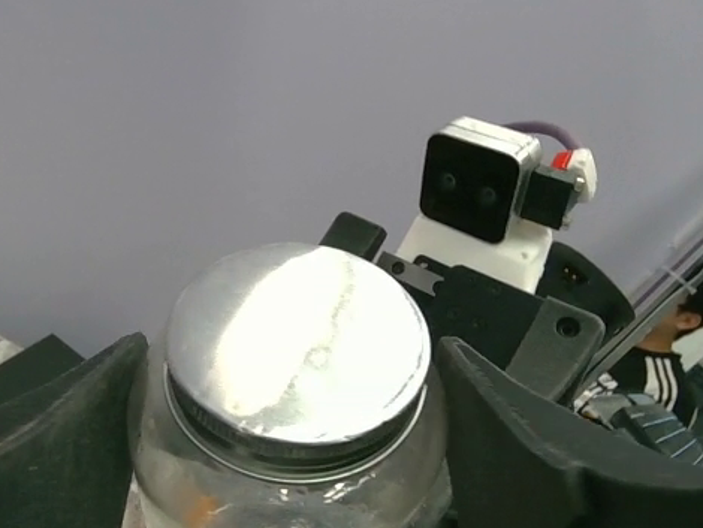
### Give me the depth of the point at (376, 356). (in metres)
0.116 metres, roughly.

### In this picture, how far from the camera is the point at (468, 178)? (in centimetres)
Approximately 23.8 centimetres.

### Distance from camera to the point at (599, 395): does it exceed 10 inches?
Yes.

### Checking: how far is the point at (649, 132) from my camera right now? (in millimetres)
I'd estimate 659 millimetres.

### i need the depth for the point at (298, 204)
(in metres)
About 0.652 metres.

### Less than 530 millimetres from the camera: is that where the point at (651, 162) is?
No.

